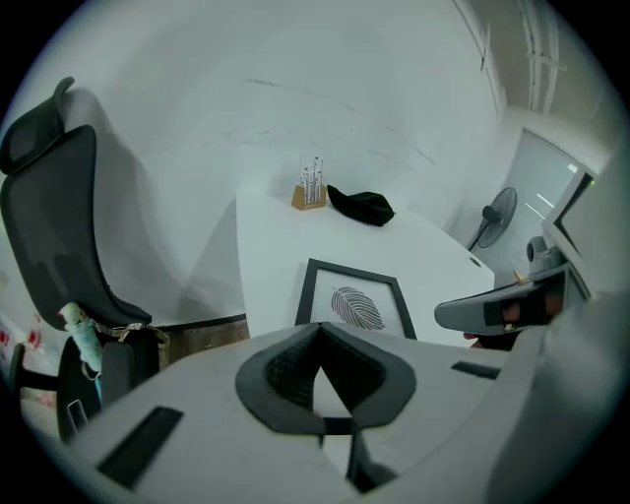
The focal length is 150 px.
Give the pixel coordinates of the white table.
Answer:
(271, 246)

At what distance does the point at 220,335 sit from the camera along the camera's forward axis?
2.393 ft

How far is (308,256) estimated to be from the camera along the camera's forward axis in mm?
255

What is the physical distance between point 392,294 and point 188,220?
1.835 feet

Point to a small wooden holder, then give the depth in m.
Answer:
(310, 192), 0.404 m

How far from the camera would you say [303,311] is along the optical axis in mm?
162

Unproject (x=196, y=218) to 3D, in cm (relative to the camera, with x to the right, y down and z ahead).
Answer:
(-36.5, -9.8, 38.3)

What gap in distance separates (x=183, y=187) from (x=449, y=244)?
97.4cm

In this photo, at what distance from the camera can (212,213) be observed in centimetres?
39.9

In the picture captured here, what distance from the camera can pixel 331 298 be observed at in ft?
0.61

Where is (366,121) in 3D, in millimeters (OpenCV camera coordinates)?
(179, -446, 407)

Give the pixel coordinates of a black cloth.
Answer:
(360, 205)

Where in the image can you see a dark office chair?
(59, 246)

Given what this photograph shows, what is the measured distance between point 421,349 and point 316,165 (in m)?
0.44

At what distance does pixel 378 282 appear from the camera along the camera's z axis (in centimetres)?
22.8

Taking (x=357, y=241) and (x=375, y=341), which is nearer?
(x=375, y=341)

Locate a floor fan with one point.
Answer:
(497, 211)

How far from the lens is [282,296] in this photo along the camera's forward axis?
0.18 meters

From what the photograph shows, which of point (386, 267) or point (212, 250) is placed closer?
point (386, 267)

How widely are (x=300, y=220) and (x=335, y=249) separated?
12.1 cm

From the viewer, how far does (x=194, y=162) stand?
29.3 centimetres

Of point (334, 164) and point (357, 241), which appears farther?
point (334, 164)
